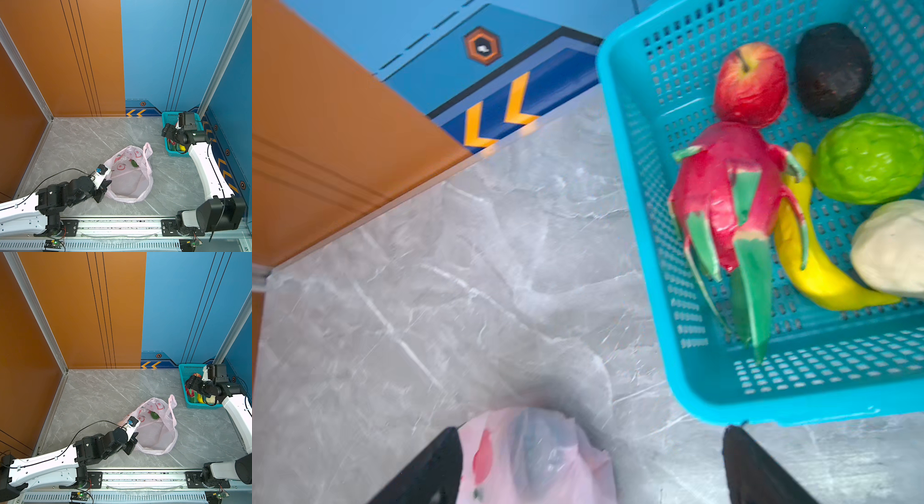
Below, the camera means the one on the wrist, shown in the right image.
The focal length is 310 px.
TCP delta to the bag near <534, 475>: left by 4.8 cm, then down by 18.2 cm, then forward by 10.0 cm
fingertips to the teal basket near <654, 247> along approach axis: 16.9 cm
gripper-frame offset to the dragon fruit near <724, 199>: right by 10.8 cm, then up by 2.1 cm, then forward by 18.0 cm
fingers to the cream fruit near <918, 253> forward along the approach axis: 13.1 cm
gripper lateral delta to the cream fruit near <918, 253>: right by 22.9 cm
